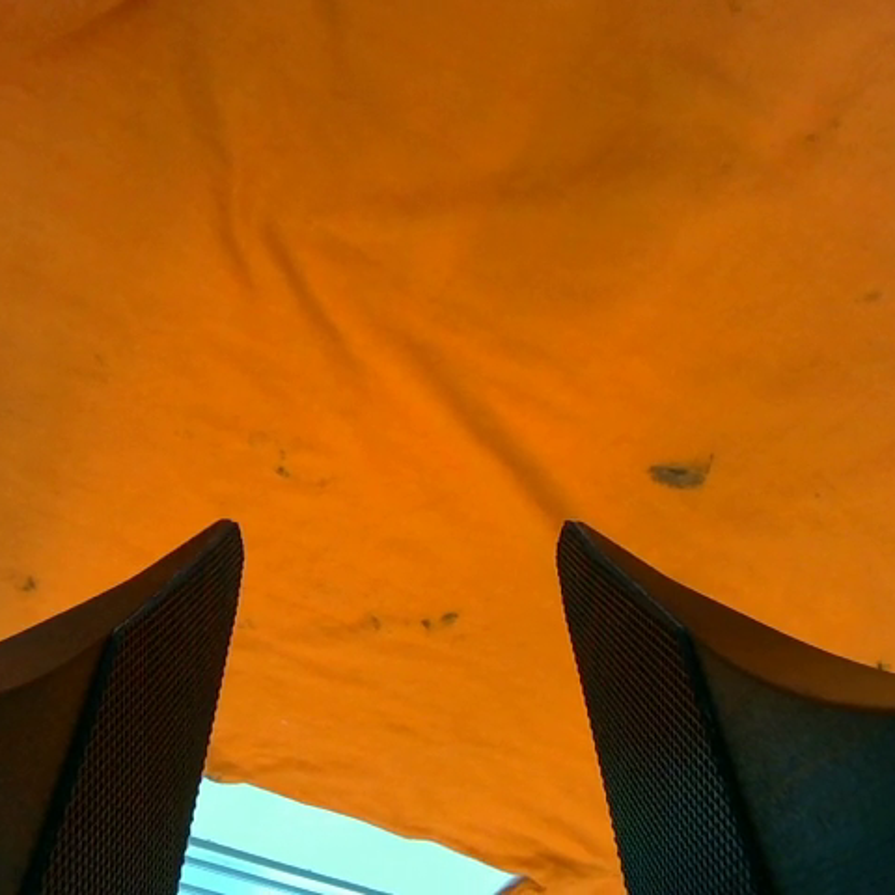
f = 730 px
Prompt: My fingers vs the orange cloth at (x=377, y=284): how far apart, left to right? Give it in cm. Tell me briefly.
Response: Roughly 0.7cm left.

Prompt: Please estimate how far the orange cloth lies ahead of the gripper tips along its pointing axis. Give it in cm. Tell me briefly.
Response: Around 10.0cm forward.

